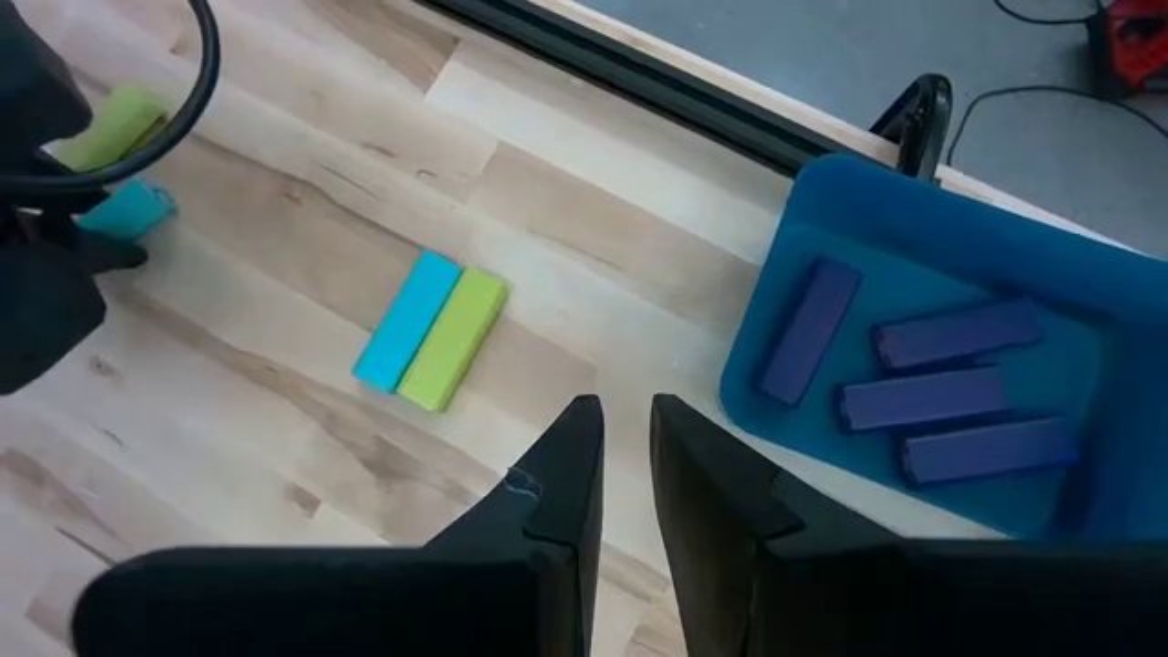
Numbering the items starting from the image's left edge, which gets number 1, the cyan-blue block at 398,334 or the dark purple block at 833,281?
the cyan-blue block
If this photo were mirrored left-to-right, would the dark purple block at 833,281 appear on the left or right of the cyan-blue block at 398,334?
left
